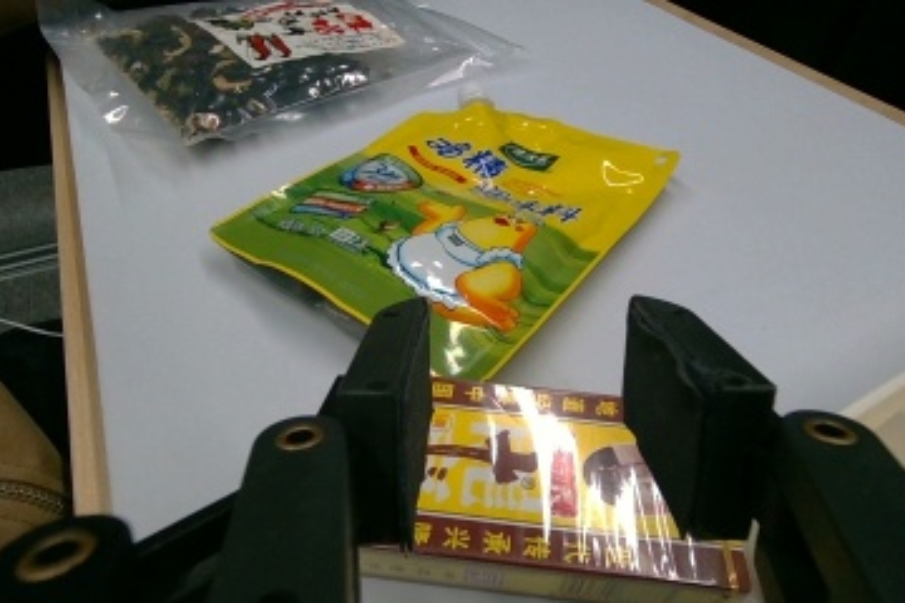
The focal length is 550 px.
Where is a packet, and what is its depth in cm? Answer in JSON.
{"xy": [217, 69], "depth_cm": 32.9}
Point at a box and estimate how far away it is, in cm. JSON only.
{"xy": [544, 521], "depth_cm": 15.1}
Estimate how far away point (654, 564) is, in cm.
14.5
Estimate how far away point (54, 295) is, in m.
1.113
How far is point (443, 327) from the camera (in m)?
0.205
